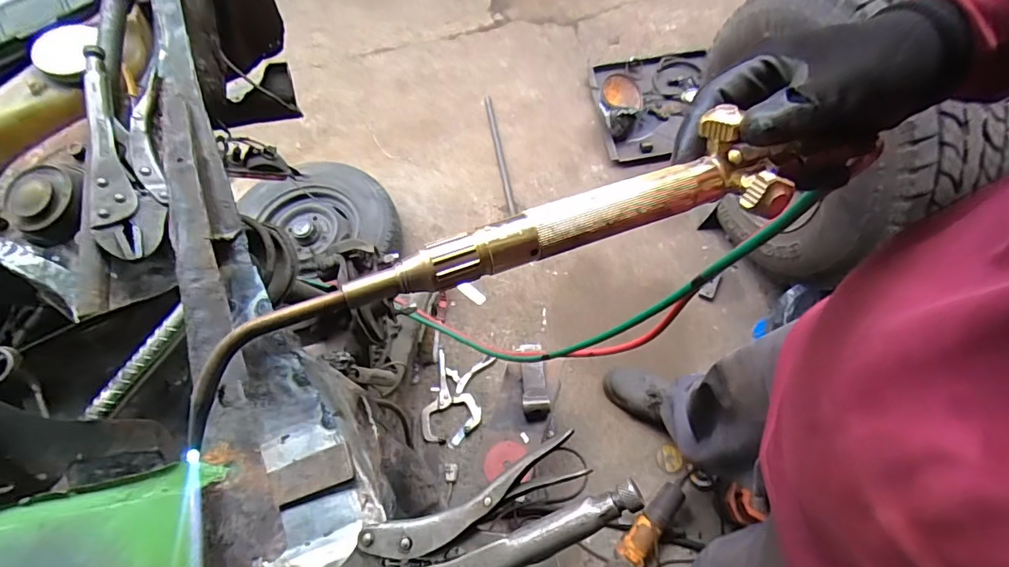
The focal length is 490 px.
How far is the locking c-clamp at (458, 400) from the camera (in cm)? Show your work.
Endpoints: (443, 348), (423, 439)
Real span: about 25.8 cm
Apparent span = sqrt((443 - 423)^2 + (439 - 348)^2) = 93 px
Distance from the camera = focal length * real span / apparent span = 490 * 25.8 / 93 = 135.9 cm
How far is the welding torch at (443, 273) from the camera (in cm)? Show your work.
Endpoints: (195, 389), (768, 149)
Real span: about 31.1 cm
Apparent span = sqrt((768 - 195)^2 + (389 - 149)^2) = 621 px
Distance from the camera = focal length * real span / apparent span = 490 * 31.1 / 621 = 24.5 cm
